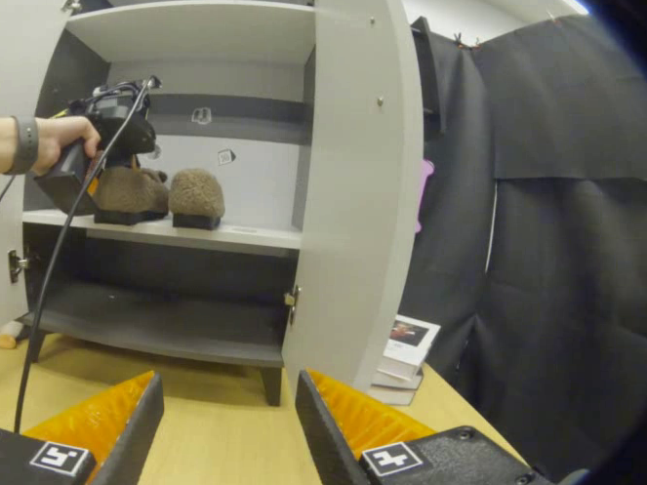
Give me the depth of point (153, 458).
Roughly 10.7 inches.
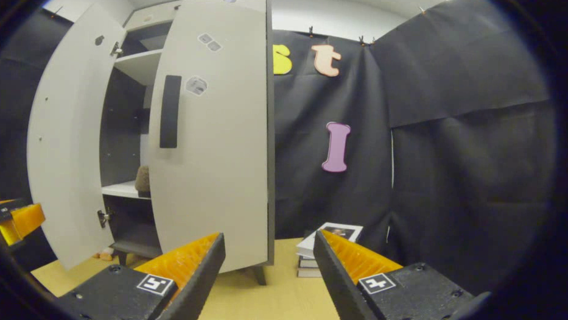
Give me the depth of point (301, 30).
Roughly 43.1 inches.
